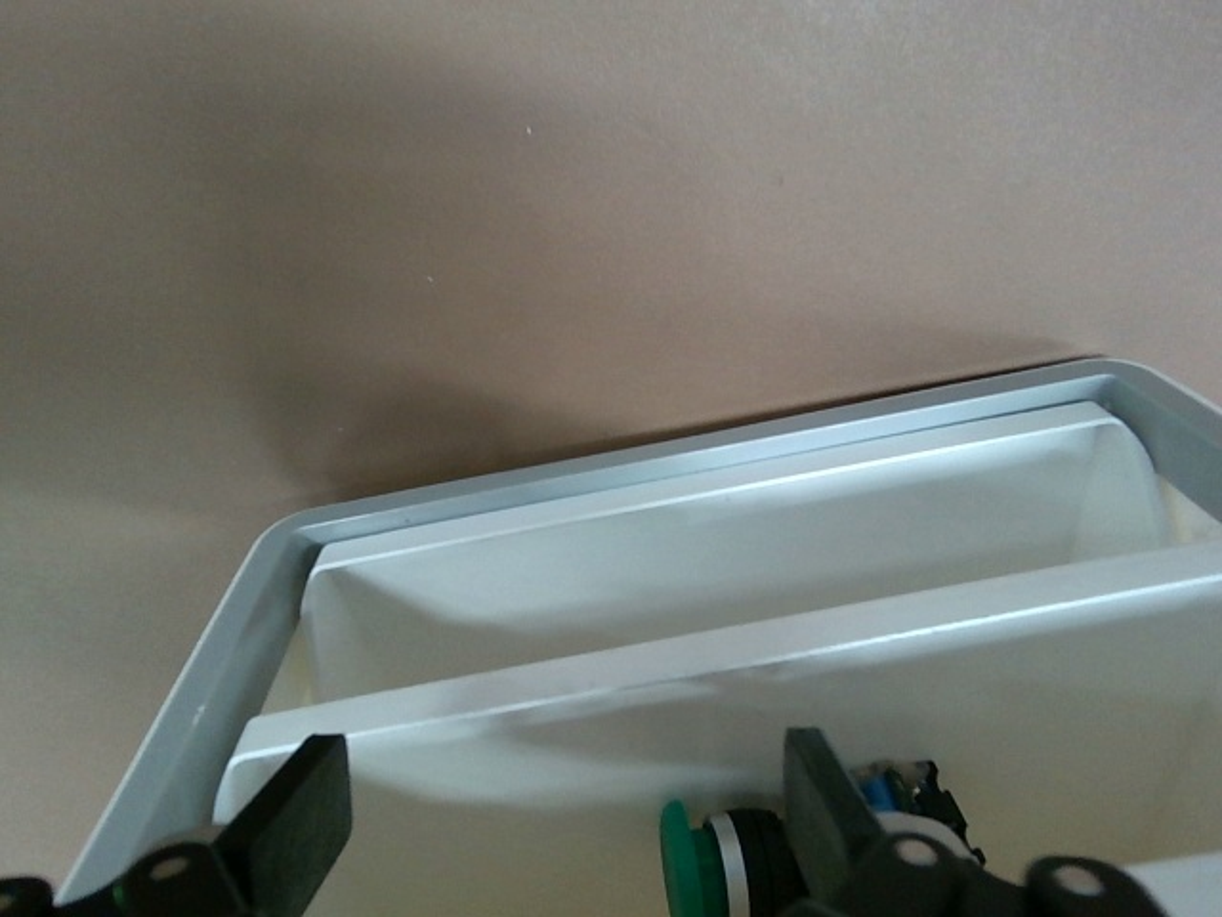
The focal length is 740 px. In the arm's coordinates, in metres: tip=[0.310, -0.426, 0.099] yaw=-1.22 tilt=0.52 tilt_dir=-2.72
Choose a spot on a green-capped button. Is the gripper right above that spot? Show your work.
Green-capped button: pixel (686, 870)
Going straight down, the gripper lands at: (570, 665)
Error right in the image ≈ 0.026 m
Error up in the image ≈ -0.038 m
Image right, in the arm's axes = (cos(yaw), sin(yaw)) = (cos(-1.22), sin(-1.22)) = (0.344, -0.939)
Image up, in the arm's axes = (-sin(yaw), cos(yaw)) = (0.939, 0.344)
Move = error right × image right + error up × image up = 0.026 × (0.344, -0.939) + (-0.038) × (0.939, 0.344) = (-0.027, -0.037) m
Goal = tip + move = (0.310, -0.426) + (-0.027, -0.037) = (0.283, -0.463) m
Distance to move = √((-0.027)² + (-0.037)²) = 0.046 m
Lined up (within 0.02 m)? 0.046 ≥ 0.02, so no
